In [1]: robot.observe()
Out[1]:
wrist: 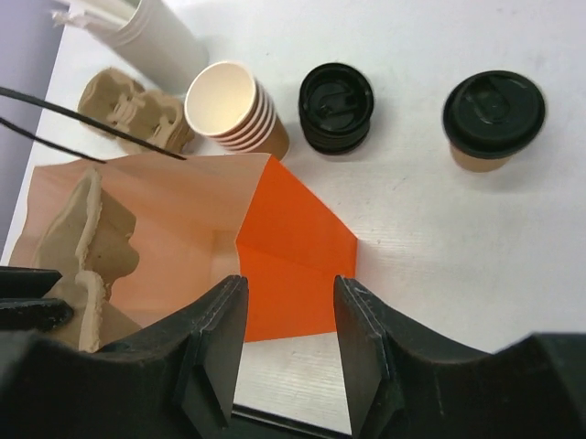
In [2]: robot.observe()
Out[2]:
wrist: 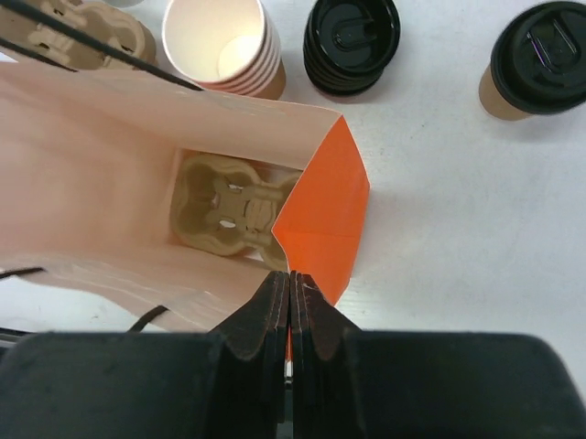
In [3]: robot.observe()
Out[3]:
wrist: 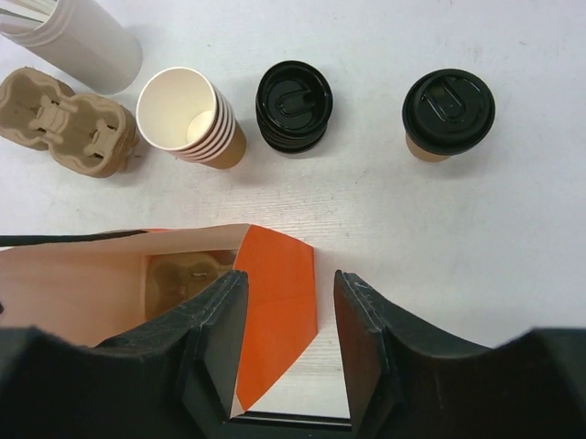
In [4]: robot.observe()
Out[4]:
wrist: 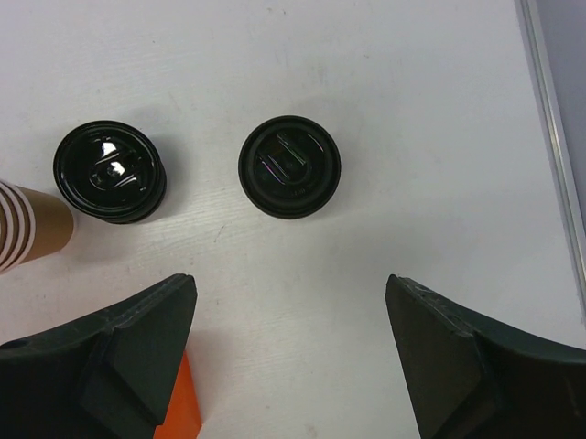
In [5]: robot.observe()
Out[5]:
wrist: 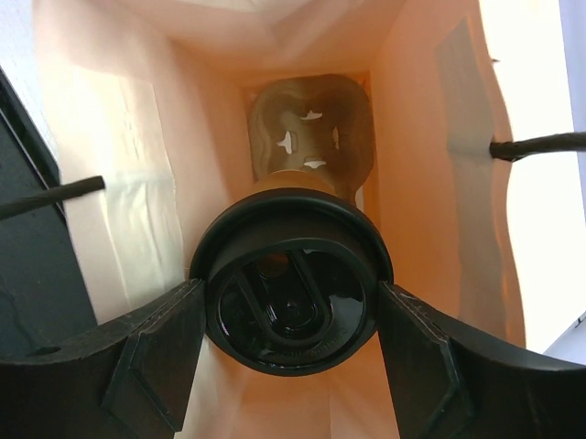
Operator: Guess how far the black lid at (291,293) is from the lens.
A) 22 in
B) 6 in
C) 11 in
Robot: B
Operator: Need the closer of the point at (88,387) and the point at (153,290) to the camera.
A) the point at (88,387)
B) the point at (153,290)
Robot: A
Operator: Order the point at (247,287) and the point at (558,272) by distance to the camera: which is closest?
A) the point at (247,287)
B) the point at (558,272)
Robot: A
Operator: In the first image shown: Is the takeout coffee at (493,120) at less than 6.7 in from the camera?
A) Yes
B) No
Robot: B
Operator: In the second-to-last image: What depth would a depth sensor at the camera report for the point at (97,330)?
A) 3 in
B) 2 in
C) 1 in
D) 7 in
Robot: A
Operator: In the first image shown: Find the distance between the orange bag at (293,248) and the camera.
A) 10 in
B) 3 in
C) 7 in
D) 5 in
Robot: A
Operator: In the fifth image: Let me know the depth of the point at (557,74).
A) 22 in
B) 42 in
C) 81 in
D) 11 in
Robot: A
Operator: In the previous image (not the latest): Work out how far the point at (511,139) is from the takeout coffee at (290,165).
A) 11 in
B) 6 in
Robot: A
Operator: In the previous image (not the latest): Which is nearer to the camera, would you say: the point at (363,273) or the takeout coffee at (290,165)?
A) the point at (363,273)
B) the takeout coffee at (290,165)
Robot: B
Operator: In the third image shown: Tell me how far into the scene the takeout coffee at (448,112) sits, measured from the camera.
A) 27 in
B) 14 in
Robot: B
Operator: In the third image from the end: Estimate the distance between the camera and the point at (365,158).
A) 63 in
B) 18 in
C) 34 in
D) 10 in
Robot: B
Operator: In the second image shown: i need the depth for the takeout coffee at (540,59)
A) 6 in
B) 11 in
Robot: B
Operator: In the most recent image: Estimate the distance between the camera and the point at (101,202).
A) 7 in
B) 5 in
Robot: B
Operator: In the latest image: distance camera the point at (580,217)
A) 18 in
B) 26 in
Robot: B
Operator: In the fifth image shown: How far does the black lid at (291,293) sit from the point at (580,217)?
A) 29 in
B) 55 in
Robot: A
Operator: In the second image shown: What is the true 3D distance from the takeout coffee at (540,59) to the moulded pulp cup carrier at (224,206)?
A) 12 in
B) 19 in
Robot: A
